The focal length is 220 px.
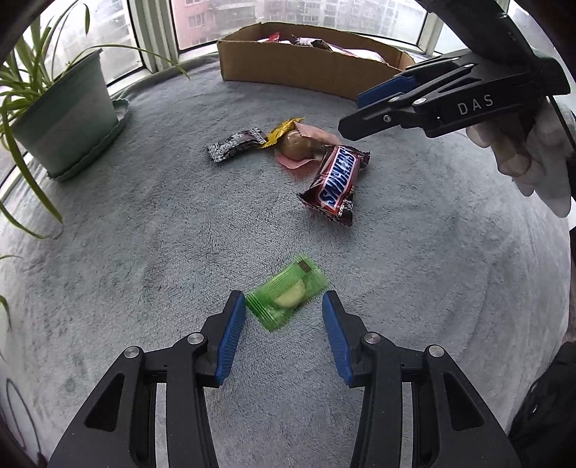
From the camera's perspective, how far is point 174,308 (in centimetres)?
11.9

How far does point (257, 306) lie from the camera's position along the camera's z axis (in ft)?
0.398

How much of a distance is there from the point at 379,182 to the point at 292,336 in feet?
0.439

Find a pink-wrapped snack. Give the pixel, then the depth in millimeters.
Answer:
(299,146), 160 millimeters

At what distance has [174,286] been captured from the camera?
12.5 cm

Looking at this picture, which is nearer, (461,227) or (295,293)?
(295,293)

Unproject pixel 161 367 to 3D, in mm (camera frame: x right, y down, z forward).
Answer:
(-46, 48, 63)

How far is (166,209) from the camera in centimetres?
14.7

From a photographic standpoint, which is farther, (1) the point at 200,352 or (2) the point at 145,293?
(2) the point at 145,293

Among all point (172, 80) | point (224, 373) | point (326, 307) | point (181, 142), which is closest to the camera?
point (224, 373)

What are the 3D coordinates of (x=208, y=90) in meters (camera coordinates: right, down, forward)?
(-0.097, -0.190, 0.224)

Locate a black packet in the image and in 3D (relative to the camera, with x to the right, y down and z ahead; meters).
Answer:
(236, 145), at (-0.038, -0.076, 0.165)

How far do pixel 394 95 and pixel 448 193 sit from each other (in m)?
0.125

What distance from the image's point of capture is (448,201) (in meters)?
0.164

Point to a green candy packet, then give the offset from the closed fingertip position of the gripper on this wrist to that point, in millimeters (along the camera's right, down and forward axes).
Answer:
(287, 296), offset (2, -2, -8)

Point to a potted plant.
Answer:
(61, 115)

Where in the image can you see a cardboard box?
[288,65]

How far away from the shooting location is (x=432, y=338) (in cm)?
11.3

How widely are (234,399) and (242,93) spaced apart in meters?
0.290

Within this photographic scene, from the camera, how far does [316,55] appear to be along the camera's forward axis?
17.7 cm

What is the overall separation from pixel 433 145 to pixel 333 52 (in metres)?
0.155

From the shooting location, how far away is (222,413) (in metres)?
0.093
